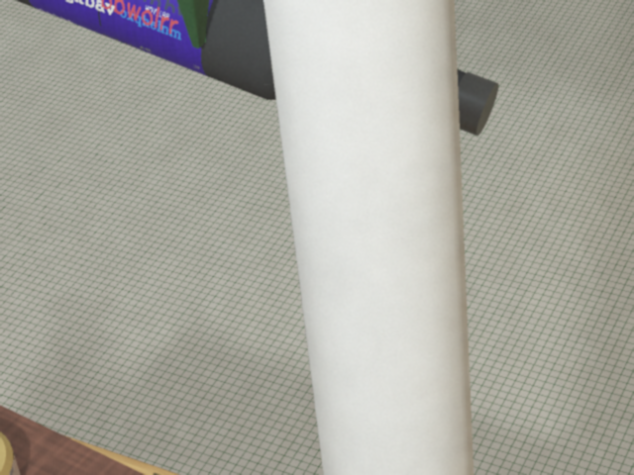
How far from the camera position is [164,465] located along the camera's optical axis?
220.8cm

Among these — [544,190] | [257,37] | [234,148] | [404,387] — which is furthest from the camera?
[234,148]

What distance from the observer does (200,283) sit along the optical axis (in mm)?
2522

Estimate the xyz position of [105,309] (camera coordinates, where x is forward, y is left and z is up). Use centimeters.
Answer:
(249.1, 35.2, -12.0)

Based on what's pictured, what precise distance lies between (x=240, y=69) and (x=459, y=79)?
0.116m

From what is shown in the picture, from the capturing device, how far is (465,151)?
275.1cm

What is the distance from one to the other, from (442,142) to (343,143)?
35 mm

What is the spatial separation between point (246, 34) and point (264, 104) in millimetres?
2148

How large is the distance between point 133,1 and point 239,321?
1.662 meters

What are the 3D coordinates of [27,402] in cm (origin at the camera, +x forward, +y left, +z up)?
(233.5, 45.2, -25.7)

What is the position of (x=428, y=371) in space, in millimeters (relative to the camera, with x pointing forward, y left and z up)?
(537, -40, -48)

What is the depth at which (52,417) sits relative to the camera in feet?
7.562

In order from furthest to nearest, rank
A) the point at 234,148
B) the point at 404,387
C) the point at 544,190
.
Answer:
the point at 234,148
the point at 544,190
the point at 404,387

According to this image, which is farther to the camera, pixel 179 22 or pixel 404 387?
pixel 179 22

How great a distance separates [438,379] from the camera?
0.542 metres

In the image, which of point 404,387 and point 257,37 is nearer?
point 404,387

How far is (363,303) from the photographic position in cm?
51.4

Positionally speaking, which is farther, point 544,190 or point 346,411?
point 544,190

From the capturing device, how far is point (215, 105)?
115.59 inches

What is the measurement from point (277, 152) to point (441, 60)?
7.645ft

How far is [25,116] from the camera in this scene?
2.961m

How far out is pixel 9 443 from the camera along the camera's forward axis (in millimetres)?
1041
